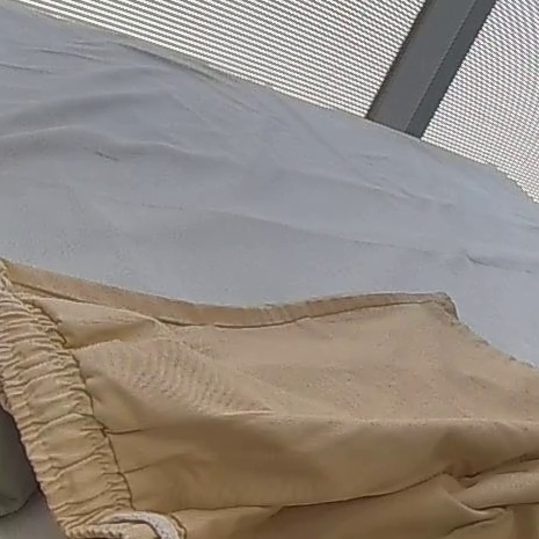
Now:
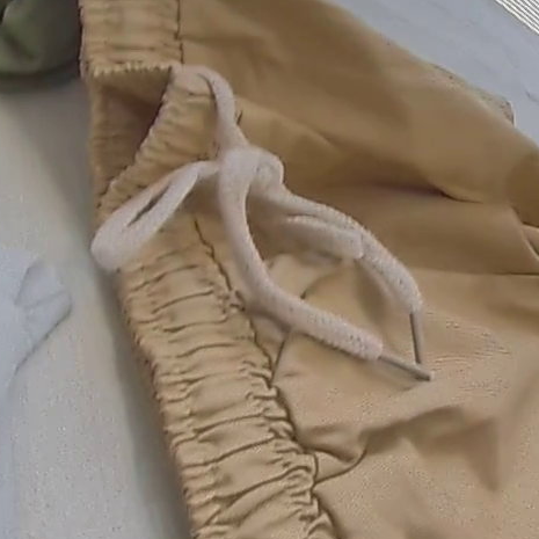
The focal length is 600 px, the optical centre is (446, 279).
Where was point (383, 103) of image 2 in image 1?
[299, 470]
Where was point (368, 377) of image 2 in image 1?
out of view
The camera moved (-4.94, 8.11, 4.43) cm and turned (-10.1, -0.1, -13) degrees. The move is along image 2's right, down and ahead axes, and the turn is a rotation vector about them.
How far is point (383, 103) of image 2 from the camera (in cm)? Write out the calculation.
In image 1: (299, 470)
Lens distortion: too large to triangulate
Depth ~ 20.1 cm
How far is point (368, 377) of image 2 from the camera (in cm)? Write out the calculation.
In image 1: out of view, so can't triangulate
Depth ~ 16.6 cm
